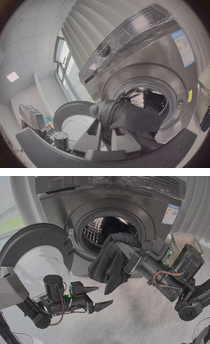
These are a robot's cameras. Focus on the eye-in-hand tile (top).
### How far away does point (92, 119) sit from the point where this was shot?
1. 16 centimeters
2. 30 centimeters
2. 30 centimeters

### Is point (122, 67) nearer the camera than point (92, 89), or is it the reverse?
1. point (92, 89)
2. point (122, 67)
2. point (122, 67)

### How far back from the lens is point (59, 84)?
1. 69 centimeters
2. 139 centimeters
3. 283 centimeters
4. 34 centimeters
3. 283 centimeters

